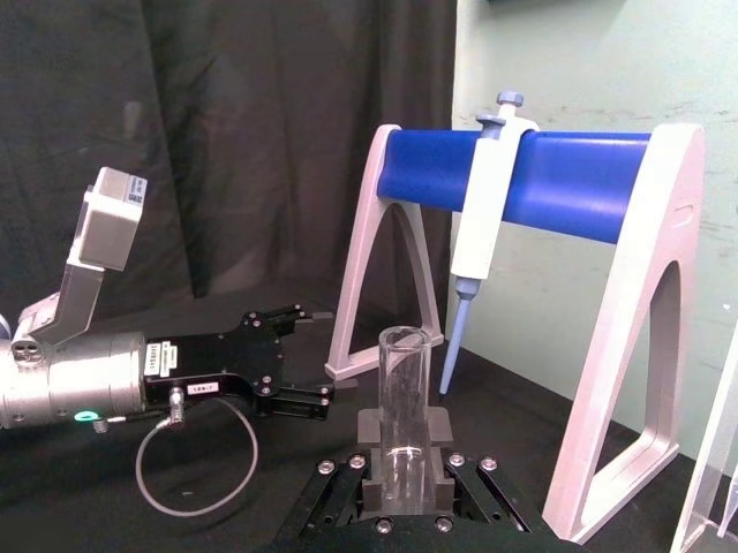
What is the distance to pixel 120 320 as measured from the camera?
2.230 feet

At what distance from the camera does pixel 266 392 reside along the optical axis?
0.320 metres

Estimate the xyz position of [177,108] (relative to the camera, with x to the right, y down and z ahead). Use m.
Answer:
(-0.275, -0.242, 0.648)

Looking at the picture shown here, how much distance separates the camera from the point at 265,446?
0.416 m

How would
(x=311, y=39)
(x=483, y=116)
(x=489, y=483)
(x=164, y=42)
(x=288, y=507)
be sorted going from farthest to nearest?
(x=311, y=39) > (x=164, y=42) > (x=288, y=507) > (x=483, y=116) > (x=489, y=483)

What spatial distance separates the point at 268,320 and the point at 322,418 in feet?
0.313

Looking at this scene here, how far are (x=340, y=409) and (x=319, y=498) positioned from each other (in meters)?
0.354

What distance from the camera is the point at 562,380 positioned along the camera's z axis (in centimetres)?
83.2

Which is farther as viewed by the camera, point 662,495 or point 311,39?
point 311,39

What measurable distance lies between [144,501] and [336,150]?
610 millimetres

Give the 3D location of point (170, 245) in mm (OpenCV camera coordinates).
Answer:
(-307, -49, 700)

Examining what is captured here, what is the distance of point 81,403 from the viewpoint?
0.962ft

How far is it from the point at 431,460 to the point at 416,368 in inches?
1.15

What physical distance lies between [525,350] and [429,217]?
32.2cm

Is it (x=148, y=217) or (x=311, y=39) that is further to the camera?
(x=311, y=39)

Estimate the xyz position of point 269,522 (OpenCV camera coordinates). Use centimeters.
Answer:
(-7.5, 18.5, 34.0)

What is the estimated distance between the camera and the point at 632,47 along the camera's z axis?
616 millimetres

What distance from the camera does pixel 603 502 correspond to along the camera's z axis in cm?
33.6

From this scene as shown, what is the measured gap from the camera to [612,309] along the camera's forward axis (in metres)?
0.273

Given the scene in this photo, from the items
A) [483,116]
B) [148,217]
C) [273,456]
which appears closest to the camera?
[483,116]

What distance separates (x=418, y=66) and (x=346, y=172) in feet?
0.726

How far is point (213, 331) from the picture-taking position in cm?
64.2

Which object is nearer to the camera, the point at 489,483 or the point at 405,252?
the point at 489,483
